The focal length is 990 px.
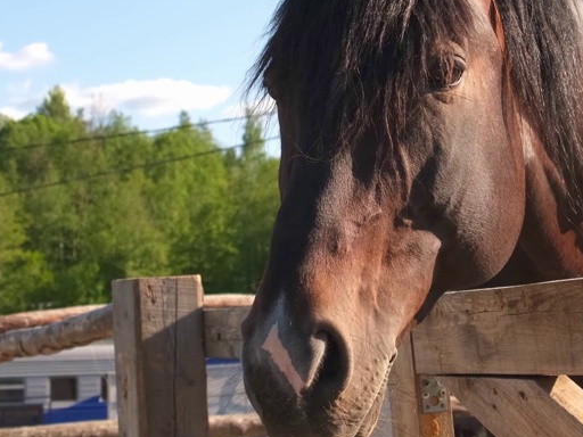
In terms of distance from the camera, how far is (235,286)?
43510mm

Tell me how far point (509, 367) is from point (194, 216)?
44.4m

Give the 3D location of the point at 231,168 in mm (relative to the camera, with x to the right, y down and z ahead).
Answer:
(-2632, -2199, 43822)

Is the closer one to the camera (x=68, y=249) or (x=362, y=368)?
(x=362, y=368)

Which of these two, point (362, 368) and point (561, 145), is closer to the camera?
point (362, 368)

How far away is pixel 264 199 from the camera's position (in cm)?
3880

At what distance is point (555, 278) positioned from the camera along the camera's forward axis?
249cm

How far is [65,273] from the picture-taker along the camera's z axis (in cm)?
4839

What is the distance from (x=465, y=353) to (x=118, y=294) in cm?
154

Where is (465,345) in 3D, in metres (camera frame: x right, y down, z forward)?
(0.35, 0.25, 2.01)

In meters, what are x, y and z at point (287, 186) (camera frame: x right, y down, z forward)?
(-0.01, -0.06, 1.91)

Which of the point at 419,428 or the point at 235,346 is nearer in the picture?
the point at 419,428

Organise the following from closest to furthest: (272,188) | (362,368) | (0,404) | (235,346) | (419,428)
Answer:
1. (362,368)
2. (419,428)
3. (235,346)
4. (0,404)
5. (272,188)

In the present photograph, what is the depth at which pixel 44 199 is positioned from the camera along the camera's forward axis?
52.5 m

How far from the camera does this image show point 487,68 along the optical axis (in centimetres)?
205

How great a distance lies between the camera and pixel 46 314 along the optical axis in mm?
4499

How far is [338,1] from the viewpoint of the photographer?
6.26ft

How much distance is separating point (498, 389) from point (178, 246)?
145ft

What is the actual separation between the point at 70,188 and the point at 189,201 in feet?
28.3

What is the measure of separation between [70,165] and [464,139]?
56.7 meters

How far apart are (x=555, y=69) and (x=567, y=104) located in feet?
0.28

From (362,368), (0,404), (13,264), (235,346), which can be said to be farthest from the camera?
(13,264)

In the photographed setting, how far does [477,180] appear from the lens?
1.94 m
